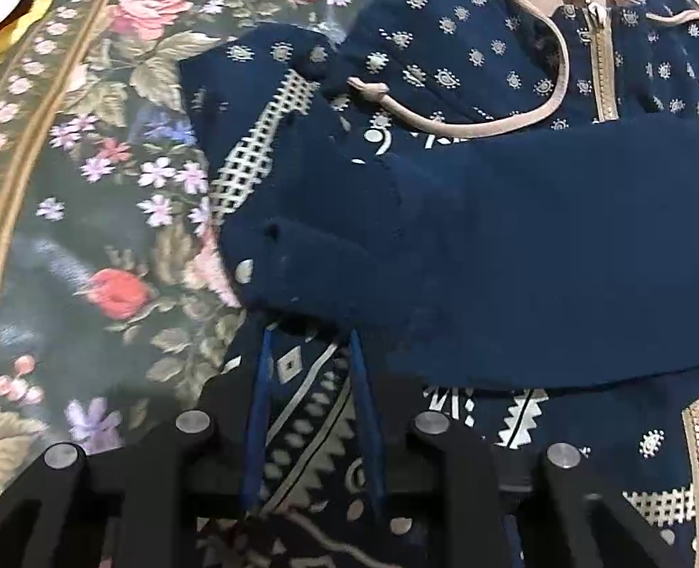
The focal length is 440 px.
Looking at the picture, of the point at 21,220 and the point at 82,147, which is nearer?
the point at 21,220

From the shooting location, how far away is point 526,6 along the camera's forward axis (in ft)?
0.641

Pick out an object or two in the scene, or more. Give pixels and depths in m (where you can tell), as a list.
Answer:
- navy hoodie (556, 227)
- floral bedspread (80, 170): 0.140 m

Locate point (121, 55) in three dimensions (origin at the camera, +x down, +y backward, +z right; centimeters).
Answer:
(-10.8, -16.9, -11.0)

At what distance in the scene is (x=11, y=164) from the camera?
0.125 meters

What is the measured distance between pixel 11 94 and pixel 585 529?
23.9 centimetres

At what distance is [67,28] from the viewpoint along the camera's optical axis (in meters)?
0.170

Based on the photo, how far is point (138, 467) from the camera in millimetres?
64

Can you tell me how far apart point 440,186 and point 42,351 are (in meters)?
0.151

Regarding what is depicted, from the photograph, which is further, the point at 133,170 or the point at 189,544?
the point at 133,170

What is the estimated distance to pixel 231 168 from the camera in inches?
5.45

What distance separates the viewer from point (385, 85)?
0.190 meters

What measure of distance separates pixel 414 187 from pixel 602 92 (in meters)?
0.138

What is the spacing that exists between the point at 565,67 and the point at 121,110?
221 mm

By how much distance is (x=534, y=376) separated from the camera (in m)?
0.137

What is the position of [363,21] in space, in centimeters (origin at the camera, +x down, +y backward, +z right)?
(-13.0, -19.1, 0.9)

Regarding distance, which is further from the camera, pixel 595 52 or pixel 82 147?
pixel 595 52

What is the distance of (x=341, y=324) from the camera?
0.132 meters
